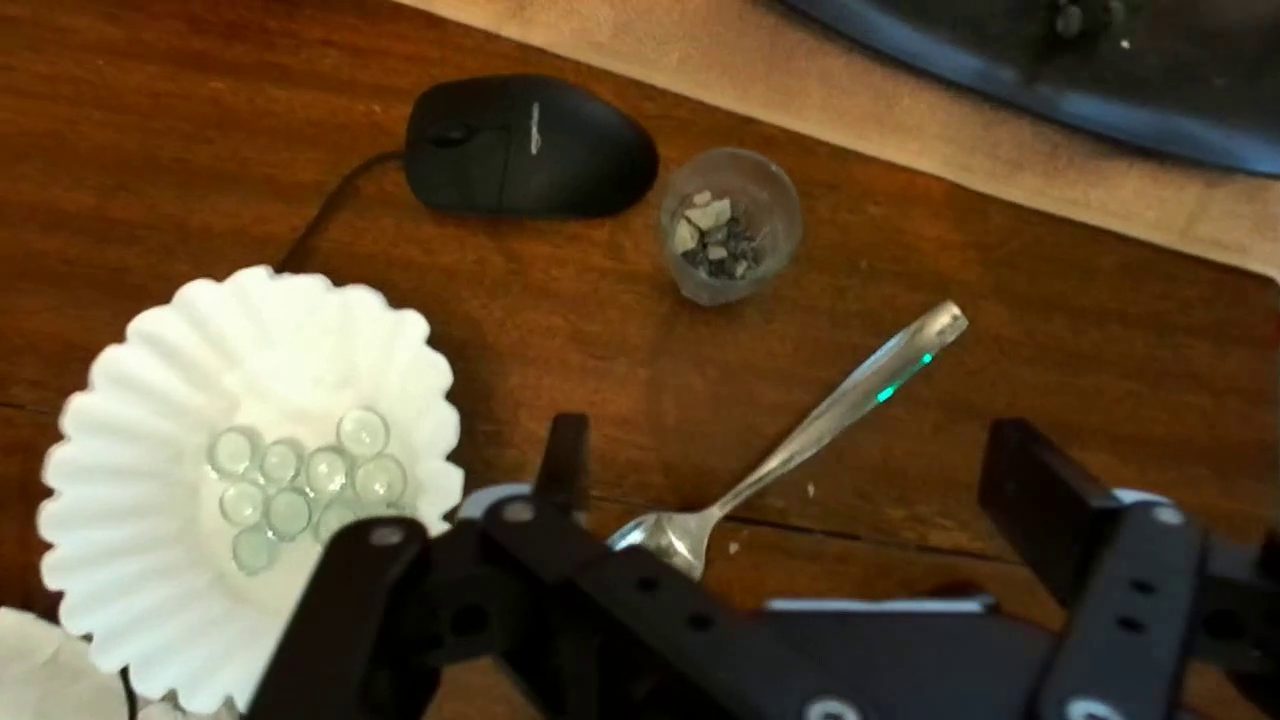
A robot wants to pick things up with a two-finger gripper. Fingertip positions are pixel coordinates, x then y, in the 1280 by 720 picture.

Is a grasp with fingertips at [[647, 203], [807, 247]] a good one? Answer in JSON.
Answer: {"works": true}

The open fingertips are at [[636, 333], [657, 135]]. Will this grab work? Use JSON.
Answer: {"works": false, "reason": "slips"}

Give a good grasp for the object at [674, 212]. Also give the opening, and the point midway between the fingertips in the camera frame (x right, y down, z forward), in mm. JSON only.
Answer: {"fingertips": [[636, 203], [810, 273]], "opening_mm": 75, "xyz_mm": [31, -50, 293]}

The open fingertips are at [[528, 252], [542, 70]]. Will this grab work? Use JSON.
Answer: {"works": true}

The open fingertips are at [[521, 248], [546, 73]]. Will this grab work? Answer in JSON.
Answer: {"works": true}

